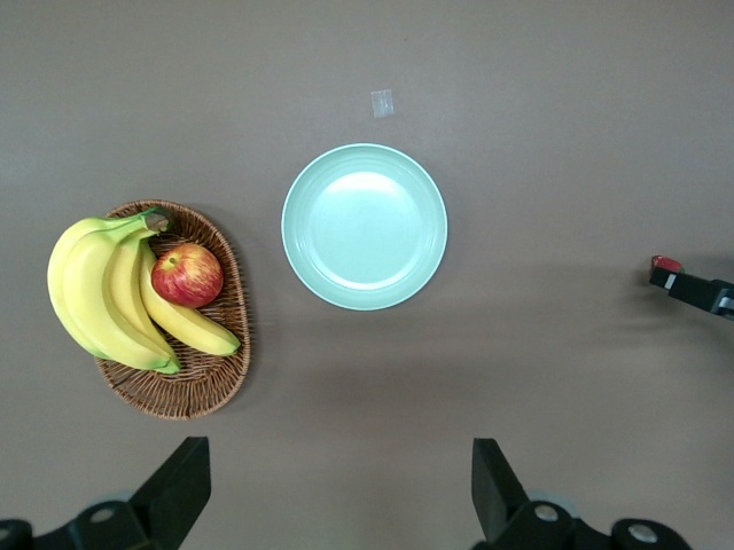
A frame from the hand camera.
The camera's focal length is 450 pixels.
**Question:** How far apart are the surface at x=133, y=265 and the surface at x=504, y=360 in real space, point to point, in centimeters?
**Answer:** 46.2 cm

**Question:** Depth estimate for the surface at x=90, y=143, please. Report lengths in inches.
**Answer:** 21.9 in

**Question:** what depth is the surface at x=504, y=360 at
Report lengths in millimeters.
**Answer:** 570 mm

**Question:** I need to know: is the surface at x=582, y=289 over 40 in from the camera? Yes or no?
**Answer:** no

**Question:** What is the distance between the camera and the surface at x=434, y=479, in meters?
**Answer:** 0.599 m

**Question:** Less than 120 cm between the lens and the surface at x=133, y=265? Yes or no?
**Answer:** yes

